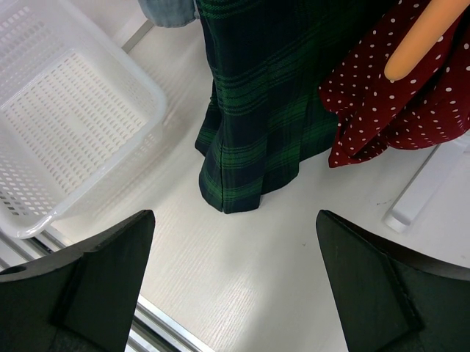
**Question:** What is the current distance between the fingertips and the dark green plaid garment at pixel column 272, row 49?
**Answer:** 13.2 cm

